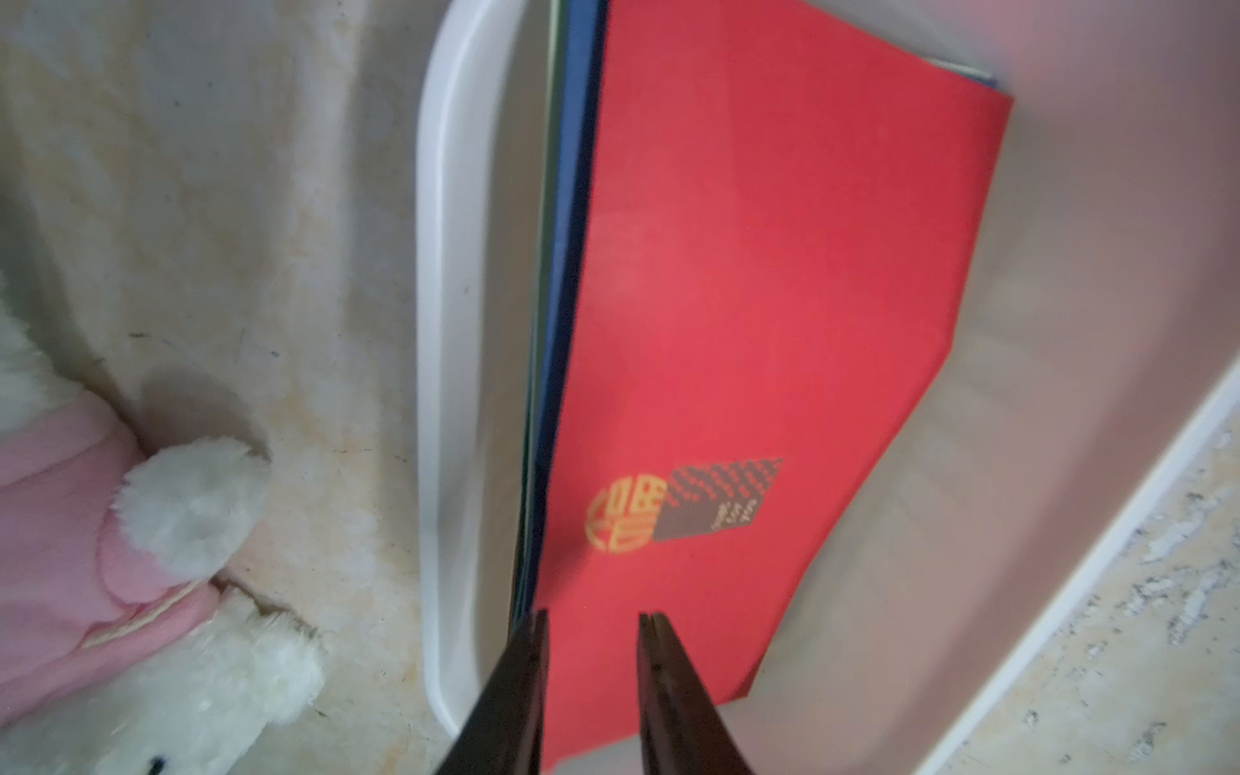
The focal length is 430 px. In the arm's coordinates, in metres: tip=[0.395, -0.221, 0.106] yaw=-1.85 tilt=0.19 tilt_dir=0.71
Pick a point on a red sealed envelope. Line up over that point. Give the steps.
Red sealed envelope: pixel (772, 302)
Going straight down, the gripper lands at: (617, 547)
Gap right in the image: about 0.035 m
Gap up in the image: about 0.062 m
Image right, in the arm's axes = (cos(yaw), sin(yaw)) = (cos(-1.85), sin(-1.85)) = (-0.276, -0.961)
Image up, in the arm's axes = (-sin(yaw), cos(yaw)) = (0.961, -0.276)
Move = gap right * image right + gap up * image up = 0.035 * (-0.276, -0.961) + 0.062 * (0.961, -0.276) = (0.050, -0.051) m
New position = tip + move = (0.395, -0.221) + (0.050, -0.051) = (0.445, -0.272) m
Length of the move = sqrt(0.050^2 + (-0.051)^2) = 0.071 m
Lined up before moving (within 0.02 m)? 0.071 >= 0.02, so no
